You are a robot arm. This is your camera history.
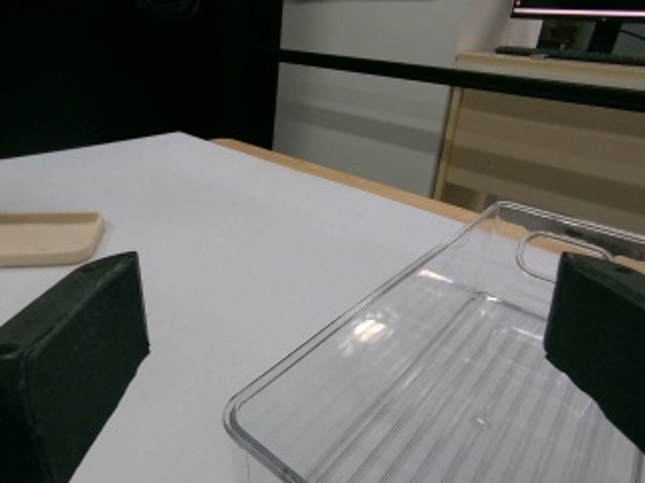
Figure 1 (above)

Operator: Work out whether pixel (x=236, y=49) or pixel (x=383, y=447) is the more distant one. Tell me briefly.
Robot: Pixel (x=236, y=49) sits farther back.
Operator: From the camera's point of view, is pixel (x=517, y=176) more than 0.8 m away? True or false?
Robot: true
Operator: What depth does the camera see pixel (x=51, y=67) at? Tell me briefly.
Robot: I'd estimate 1.16 m.
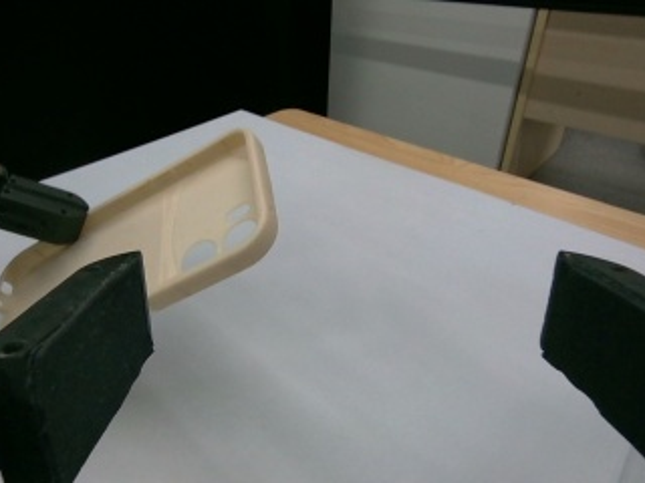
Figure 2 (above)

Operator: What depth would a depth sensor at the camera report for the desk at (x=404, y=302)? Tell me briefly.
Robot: Approximately 0.31 m.
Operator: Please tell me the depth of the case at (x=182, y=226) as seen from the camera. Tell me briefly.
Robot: It's roughly 0.21 m from the lens.
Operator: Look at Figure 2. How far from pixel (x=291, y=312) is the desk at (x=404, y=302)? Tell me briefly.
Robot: That's roughly 0.08 m.
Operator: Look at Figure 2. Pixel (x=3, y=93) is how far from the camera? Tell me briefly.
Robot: 0.95 m or so.
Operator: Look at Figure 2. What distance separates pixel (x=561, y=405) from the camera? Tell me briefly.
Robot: Maybe 0.25 m.
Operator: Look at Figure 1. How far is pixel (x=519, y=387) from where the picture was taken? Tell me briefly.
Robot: 0.24 m, roughly.
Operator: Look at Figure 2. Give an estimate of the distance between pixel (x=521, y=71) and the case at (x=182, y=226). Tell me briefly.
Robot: It's about 1.39 m.
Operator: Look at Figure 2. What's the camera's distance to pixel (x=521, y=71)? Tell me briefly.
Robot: Close to 1.33 m.
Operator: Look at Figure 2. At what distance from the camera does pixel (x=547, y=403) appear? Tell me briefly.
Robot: It's about 0.25 m away.
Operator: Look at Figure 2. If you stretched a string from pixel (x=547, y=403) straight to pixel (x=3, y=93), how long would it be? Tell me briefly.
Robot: Roughly 1.18 m in a straight line.
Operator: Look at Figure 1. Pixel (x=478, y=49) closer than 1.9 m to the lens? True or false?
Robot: true
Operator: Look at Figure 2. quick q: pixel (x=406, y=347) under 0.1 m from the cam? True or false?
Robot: false
